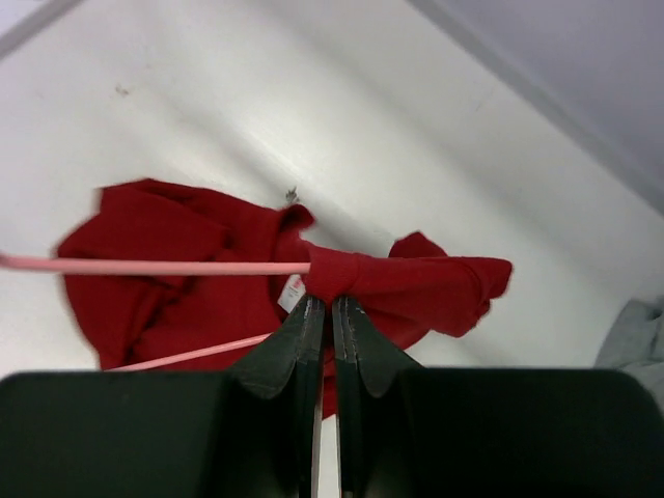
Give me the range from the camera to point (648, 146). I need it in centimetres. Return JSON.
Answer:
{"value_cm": 44.5}
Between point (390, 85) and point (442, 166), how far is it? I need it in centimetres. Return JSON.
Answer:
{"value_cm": 10.4}
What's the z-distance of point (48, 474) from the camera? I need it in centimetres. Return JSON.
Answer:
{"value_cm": 2.8}
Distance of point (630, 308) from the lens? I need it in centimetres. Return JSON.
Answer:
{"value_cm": 42.9}
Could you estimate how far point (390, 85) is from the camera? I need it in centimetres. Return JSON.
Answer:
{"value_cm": 43.9}
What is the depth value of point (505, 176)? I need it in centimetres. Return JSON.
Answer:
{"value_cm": 44.1}
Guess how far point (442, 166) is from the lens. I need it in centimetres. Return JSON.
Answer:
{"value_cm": 43.3}
